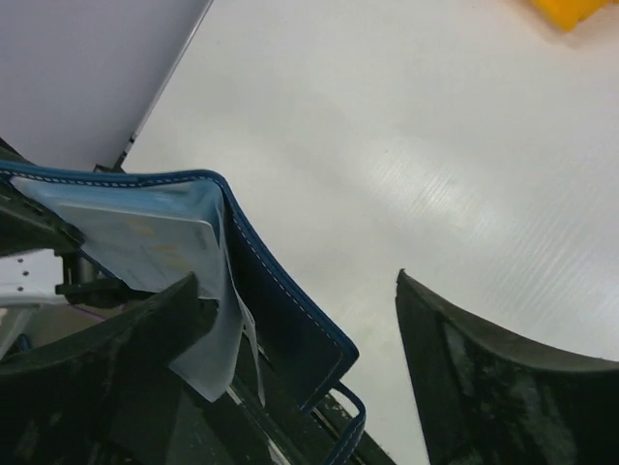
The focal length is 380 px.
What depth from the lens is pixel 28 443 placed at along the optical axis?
2.40 inches

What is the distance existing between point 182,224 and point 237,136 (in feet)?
1.490

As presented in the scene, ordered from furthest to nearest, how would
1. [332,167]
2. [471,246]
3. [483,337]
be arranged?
[332,167] → [471,246] → [483,337]

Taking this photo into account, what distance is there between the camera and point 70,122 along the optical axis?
63.7 centimetres

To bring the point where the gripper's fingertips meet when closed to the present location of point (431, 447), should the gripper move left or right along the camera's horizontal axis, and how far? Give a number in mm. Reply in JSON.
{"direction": "right", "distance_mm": 39}

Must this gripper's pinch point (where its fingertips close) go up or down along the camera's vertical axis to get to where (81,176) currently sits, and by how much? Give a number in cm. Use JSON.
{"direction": "up", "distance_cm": 3.9}

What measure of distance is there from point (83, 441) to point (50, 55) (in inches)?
26.82

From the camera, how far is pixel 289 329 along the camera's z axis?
133mm

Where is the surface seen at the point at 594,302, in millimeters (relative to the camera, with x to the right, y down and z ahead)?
(242, 58, 322)

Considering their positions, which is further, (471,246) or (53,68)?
(53,68)

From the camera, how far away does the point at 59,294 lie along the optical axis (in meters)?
0.444

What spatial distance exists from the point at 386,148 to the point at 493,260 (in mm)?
169

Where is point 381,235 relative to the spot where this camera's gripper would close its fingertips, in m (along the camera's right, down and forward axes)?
(0.083, -0.018, 0.275)

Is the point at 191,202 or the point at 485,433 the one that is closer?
the point at 485,433

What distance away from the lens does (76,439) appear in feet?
0.230

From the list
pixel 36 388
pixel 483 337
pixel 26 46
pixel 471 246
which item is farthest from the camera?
pixel 26 46

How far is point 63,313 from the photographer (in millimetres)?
704

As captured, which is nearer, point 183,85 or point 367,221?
point 367,221

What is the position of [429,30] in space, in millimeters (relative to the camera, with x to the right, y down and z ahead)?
(135, -233, 431)

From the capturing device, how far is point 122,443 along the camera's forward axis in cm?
8.6

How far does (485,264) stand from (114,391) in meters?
0.355

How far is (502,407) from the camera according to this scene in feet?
0.213

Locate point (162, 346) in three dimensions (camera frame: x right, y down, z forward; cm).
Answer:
(-4.3, 3.2, 10.8)

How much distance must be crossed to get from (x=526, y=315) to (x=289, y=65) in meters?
0.423

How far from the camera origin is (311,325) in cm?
12.1

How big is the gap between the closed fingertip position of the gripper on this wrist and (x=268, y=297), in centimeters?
2.0

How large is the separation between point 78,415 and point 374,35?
0.499 meters
